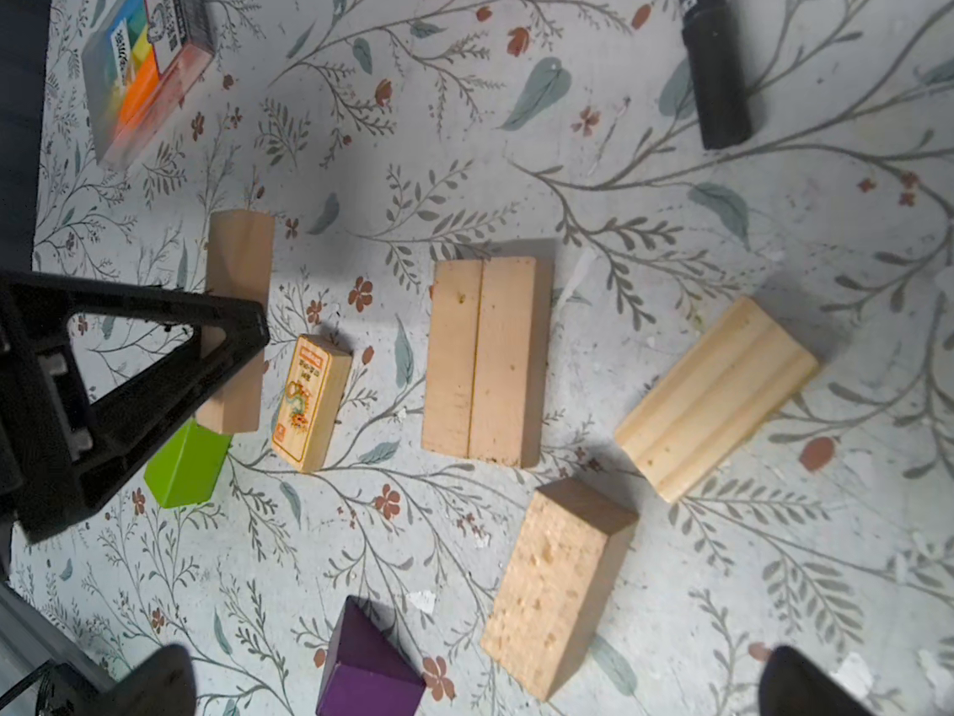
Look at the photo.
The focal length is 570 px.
Relative to the gripper's fingertips, the more distant of the grooved block near [746, 367] and the purple block near [369, 693] is the purple block.
In the photo, the lime-green block near [184, 468] appears, relative to the grooved block near [746, 367], more to the left.
Considering only the image's vertical axis, the way the purple block near [369, 693] lies from the lime-green block near [184, 468] is down.
the depth move for the lime-green block near [184, 468] to reach the grooved block near [746, 367], relative to the camera, is closer
